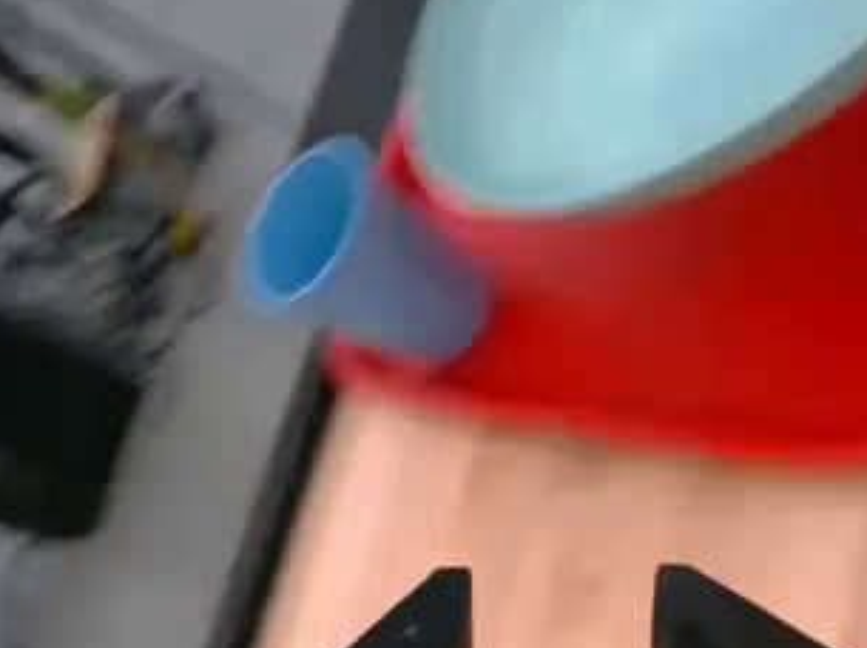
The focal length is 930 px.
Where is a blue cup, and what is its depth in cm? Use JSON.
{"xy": [353, 268], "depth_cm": 37.8}
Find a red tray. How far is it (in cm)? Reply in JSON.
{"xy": [663, 368], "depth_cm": 38.1}
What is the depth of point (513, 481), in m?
0.41
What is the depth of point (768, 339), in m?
0.35
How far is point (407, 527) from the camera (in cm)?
44.7
